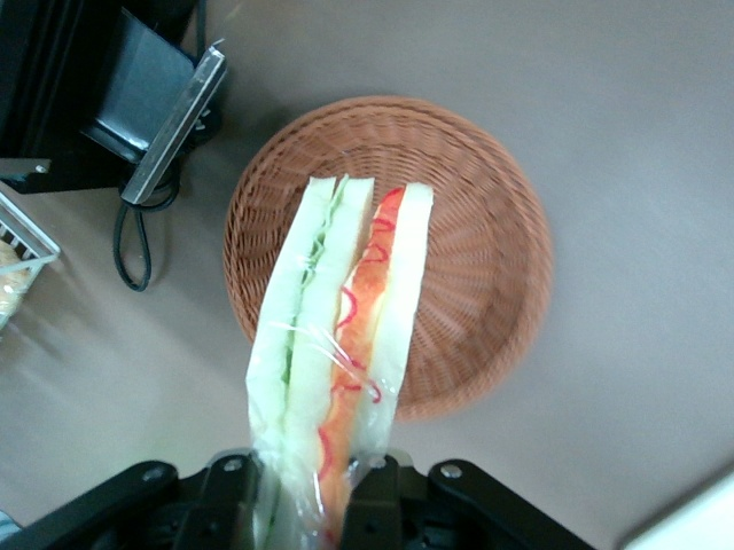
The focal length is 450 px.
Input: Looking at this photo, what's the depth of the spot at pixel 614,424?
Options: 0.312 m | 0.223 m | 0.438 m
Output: 0.438 m
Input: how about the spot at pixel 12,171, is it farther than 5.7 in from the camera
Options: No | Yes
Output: Yes
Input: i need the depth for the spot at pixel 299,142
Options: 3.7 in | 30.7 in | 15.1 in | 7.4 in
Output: 15.1 in
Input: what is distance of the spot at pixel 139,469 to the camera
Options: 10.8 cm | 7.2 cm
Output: 10.8 cm
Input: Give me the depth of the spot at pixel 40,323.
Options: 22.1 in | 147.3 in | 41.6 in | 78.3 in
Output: 22.1 in
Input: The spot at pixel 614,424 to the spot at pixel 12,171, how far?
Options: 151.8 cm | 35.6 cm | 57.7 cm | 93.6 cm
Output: 57.7 cm
